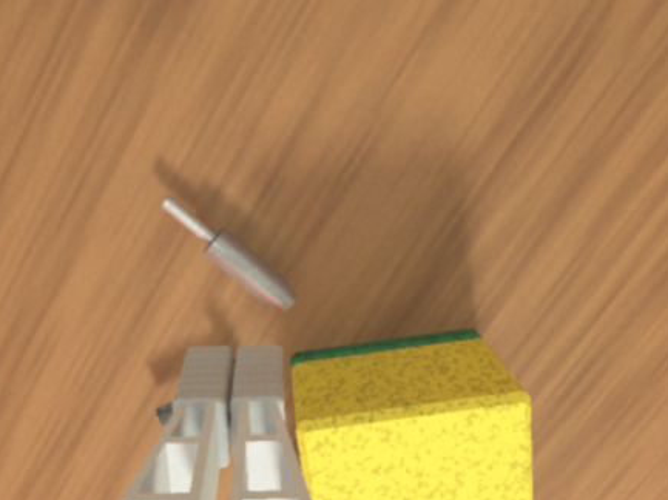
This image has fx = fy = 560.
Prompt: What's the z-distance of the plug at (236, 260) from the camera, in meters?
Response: 0.157 m from the camera.

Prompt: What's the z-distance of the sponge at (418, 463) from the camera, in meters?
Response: 0.149 m from the camera.

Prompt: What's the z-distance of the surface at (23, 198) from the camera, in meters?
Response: 0.154 m from the camera.

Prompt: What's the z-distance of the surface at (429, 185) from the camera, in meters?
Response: 0.167 m from the camera.

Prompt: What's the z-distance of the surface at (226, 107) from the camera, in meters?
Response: 0.153 m from the camera.

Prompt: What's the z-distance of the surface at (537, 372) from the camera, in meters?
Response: 0.191 m from the camera.

